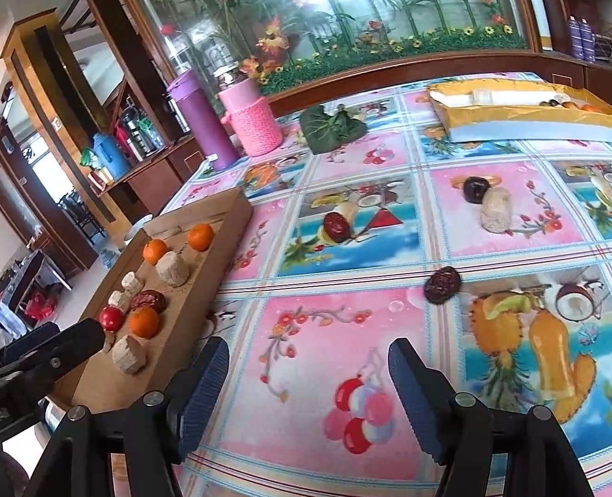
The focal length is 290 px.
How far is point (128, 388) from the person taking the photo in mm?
205

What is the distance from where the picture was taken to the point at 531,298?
0.457 ft

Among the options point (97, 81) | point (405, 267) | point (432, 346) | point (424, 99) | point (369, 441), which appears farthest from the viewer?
point (97, 81)

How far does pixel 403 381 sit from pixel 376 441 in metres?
0.059

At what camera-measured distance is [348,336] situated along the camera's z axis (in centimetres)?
17.8

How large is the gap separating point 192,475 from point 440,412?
0.542 feet

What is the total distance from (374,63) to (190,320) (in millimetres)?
1299

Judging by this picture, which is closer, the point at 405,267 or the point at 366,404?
the point at 366,404

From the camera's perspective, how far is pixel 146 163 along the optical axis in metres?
1.434

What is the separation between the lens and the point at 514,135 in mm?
262

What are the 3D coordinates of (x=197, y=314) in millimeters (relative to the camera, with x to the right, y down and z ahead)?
(-91, 54, 224)

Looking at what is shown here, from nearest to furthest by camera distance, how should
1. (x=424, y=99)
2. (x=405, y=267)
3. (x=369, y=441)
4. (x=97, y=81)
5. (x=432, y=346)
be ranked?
(x=369, y=441) → (x=432, y=346) → (x=405, y=267) → (x=424, y=99) → (x=97, y=81)

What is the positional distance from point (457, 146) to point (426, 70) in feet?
3.323

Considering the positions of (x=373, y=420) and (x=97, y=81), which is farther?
(x=97, y=81)

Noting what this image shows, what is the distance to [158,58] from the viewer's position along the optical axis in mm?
1134

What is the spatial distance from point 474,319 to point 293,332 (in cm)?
12.4

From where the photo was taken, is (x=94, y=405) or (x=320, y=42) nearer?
(x=94, y=405)

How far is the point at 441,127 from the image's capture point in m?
0.353

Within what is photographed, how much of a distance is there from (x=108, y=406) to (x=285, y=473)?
198 mm

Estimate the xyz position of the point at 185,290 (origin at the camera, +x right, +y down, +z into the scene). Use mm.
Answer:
(-126, 42, 279)

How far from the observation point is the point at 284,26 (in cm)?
103.7

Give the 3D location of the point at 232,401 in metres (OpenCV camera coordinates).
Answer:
(-0.050, 0.103, 0.169)

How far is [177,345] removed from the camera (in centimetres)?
19.6
